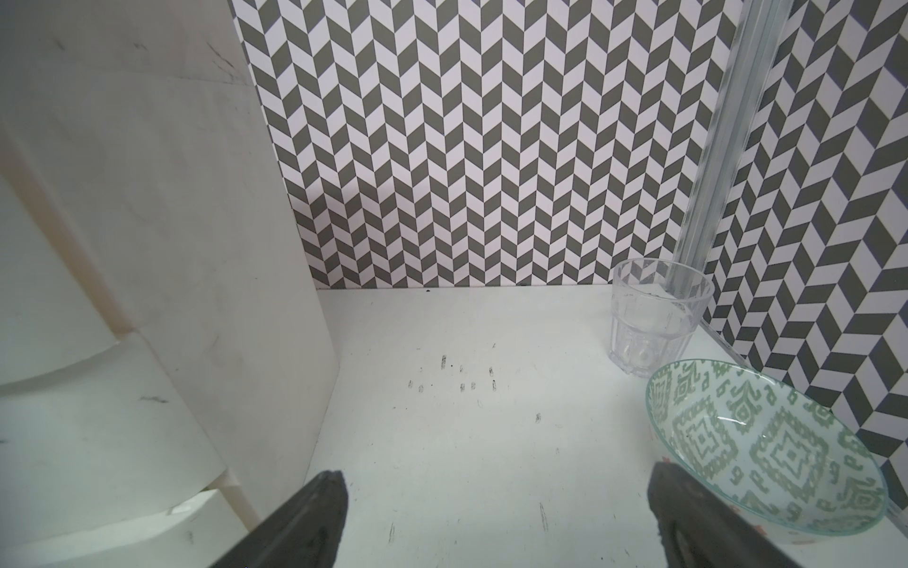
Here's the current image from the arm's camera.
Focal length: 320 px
Query: How far is the green-patterned bowl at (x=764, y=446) from where the fingertips are (mm)? No need to be exact.
Result: Approximately 243 mm
